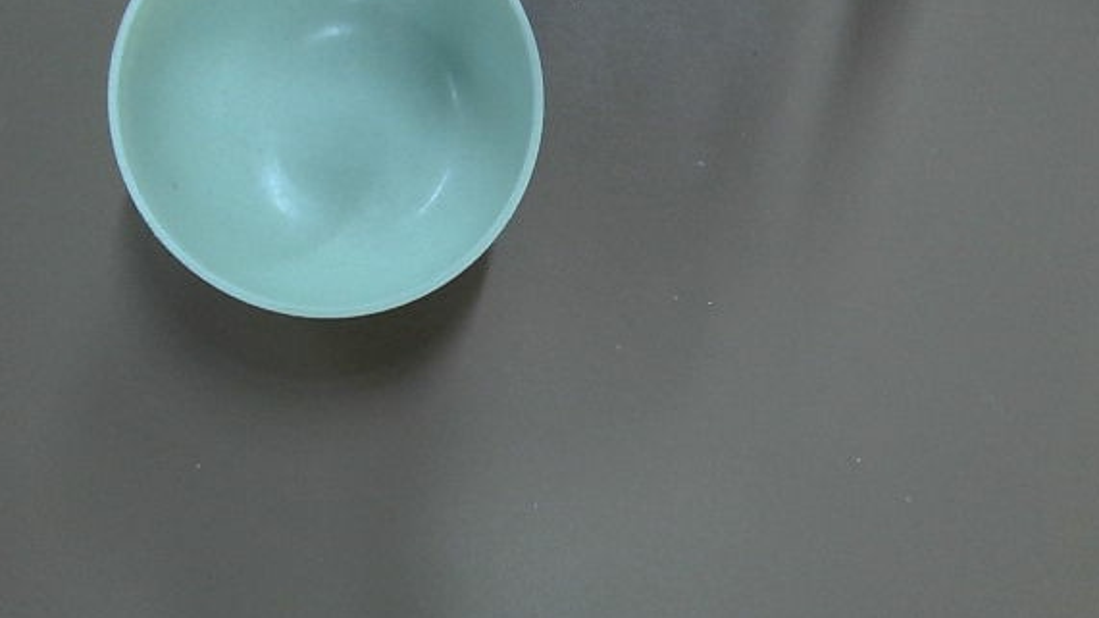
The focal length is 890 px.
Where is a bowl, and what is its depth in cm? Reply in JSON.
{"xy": [328, 81], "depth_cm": 32.7}
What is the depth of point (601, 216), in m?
0.336
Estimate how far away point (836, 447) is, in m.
0.339
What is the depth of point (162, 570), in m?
0.332
